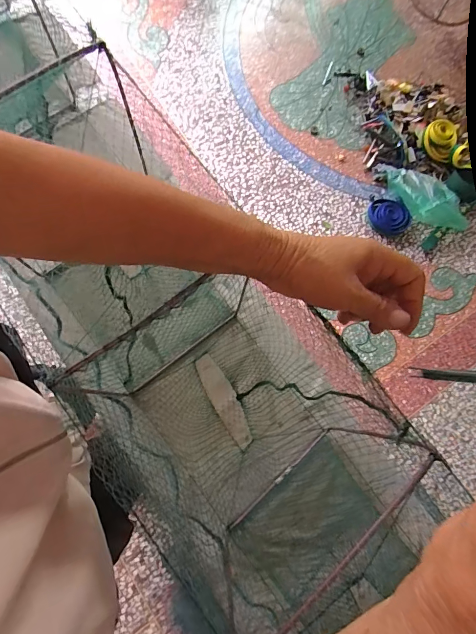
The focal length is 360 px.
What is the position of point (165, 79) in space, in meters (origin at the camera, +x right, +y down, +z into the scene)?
(-0.283, -0.932, 1.430)

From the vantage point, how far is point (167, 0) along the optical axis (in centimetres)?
153.0

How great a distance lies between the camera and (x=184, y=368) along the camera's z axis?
0.53 meters

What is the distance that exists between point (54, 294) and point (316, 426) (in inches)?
16.92

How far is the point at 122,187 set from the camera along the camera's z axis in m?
0.21

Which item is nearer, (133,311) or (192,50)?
(133,311)

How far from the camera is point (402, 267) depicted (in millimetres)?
261

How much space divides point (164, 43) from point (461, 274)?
58.52 inches

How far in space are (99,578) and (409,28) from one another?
2.23 metres

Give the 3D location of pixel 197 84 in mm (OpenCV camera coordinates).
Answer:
(-163, -930, 1457)

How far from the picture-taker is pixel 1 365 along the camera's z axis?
0.31 metres

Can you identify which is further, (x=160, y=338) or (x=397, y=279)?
(x=160, y=338)

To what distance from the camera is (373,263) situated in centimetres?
25.4

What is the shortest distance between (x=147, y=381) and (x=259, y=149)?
117.4 cm

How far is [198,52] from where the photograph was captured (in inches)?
58.76

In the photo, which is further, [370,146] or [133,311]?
[370,146]

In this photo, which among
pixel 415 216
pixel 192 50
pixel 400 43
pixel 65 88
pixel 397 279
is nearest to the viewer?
pixel 397 279

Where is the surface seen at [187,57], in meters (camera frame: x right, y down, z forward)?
(-0.206, -1.055, 1.481)

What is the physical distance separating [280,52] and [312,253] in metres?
1.69

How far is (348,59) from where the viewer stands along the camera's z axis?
155.3 cm

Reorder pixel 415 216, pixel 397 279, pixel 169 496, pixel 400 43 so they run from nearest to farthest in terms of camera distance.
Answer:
1. pixel 397 279
2. pixel 169 496
3. pixel 415 216
4. pixel 400 43

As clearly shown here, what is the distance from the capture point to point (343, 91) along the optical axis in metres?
1.51

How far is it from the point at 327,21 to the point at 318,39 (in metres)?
0.12
